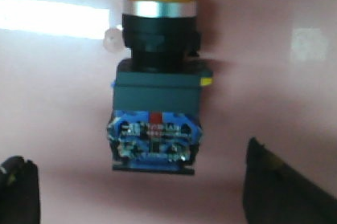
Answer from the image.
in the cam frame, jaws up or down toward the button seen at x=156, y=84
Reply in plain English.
For the jaws to point directly at the button seen at x=156, y=84, the camera frame direction is up.
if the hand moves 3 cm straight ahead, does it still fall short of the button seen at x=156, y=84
Yes
